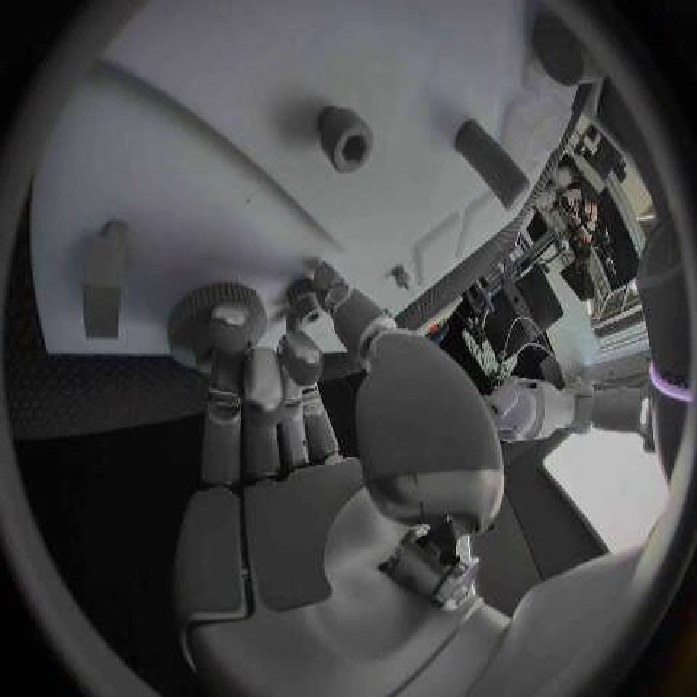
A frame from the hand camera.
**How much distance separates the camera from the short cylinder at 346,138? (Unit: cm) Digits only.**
3.8

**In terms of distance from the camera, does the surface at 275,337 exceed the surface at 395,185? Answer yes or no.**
yes

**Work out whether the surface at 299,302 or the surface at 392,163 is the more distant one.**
surface at 299,302

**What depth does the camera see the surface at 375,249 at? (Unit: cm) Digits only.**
13.3

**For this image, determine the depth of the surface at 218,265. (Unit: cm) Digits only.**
7.7

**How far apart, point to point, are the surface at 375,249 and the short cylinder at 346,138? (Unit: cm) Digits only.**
10.0

